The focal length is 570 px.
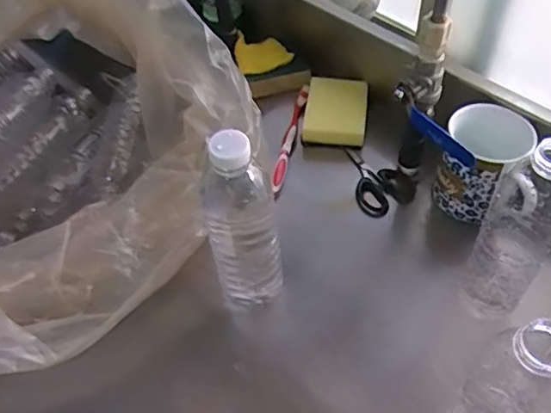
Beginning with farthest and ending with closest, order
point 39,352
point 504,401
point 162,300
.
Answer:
point 162,300, point 39,352, point 504,401

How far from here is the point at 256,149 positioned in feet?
2.039

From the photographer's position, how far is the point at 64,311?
586 millimetres

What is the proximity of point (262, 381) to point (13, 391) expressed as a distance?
0.778 feet

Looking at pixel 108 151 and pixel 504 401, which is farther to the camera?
pixel 108 151

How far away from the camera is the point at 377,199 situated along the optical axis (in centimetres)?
66.0

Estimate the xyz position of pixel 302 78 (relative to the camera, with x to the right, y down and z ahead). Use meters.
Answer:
(0.038, -0.178, 0.796)

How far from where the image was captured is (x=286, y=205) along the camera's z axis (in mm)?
670

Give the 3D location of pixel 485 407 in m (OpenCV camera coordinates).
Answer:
(0.164, 0.157, 0.438)

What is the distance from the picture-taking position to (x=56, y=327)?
0.560 m

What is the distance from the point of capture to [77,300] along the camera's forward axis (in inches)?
23.20

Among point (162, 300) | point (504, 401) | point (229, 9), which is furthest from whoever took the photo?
point (229, 9)

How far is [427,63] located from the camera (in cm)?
54.6

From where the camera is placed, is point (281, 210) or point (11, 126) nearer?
point (281, 210)

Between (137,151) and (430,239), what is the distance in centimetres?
41.6

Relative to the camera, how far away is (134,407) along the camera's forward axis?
21.57 inches

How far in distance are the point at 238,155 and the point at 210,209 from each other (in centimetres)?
6.8

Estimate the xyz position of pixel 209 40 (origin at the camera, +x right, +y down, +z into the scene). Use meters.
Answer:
(-0.072, -0.184, 0.635)

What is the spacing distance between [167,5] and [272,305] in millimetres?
347

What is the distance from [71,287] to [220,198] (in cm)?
22.2

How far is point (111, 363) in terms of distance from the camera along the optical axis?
57.5cm

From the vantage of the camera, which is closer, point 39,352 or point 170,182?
point 39,352

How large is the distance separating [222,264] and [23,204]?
40.5cm
